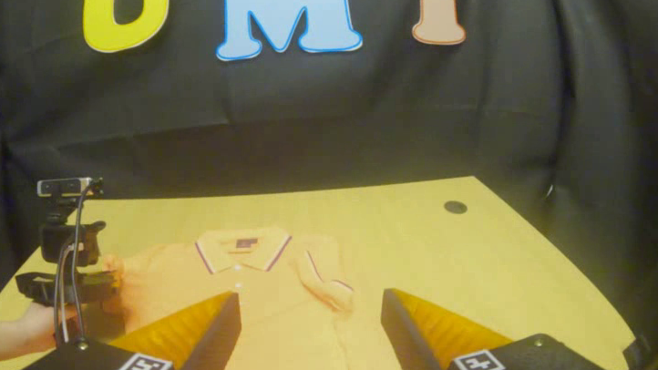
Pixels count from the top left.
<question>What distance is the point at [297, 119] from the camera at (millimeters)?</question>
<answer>It's 645 millimeters away.</answer>
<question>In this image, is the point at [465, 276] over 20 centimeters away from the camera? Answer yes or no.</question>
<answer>Yes</answer>
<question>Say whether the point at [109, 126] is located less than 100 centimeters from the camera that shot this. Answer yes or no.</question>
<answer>Yes</answer>
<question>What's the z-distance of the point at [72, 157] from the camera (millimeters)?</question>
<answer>Its depth is about 587 millimeters.</answer>
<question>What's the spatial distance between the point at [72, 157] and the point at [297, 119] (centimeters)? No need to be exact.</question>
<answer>That's roughly 66 centimeters.</answer>
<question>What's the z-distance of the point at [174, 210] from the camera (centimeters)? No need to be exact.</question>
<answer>I'd estimate 55 centimeters.</answer>
